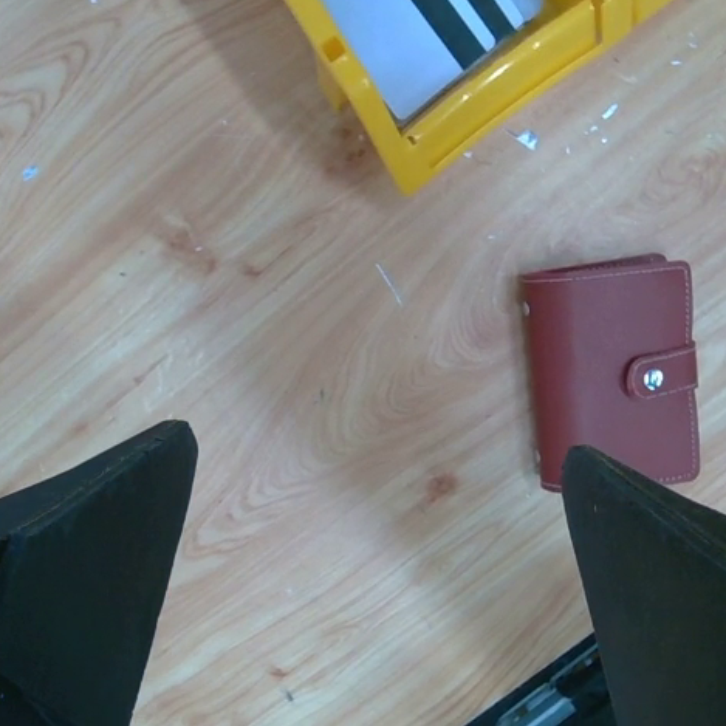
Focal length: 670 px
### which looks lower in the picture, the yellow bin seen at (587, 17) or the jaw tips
the jaw tips

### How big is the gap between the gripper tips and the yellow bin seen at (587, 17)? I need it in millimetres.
216mm

